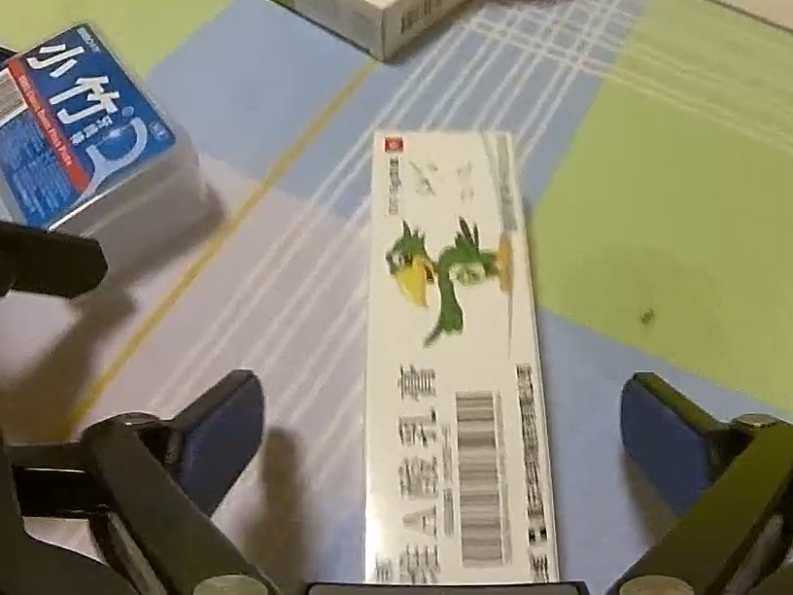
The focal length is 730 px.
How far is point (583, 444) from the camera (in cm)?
17.4
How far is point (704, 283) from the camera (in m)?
0.203
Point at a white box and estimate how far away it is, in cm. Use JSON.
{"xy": [457, 461], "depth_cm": 16.6}
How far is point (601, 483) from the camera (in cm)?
16.8
